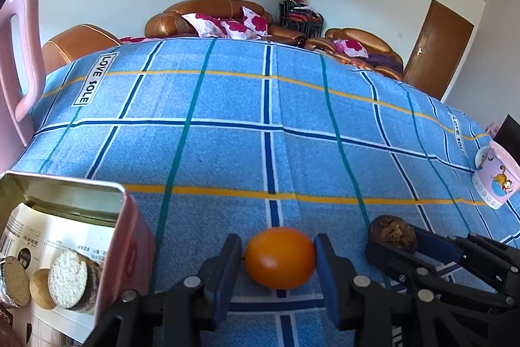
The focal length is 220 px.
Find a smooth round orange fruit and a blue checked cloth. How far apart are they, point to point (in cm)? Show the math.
Smooth round orange fruit: at (280, 258), depth ≈ 10.4 cm
Blue checked cloth: at (247, 155), depth ≈ 18.6 cm
Gap across the image ≈ 6.7 cm
Depth gap = 18.6 - 10.4 = 8.2 cm
Distance = √(gap across the image² + depth gap²) = √(6.7² + 8.2²) = 10.6 cm
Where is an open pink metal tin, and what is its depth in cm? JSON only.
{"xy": [132, 255], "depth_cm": 8.4}
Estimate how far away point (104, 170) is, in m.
0.143
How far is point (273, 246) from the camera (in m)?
0.107
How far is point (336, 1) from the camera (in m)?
2.759
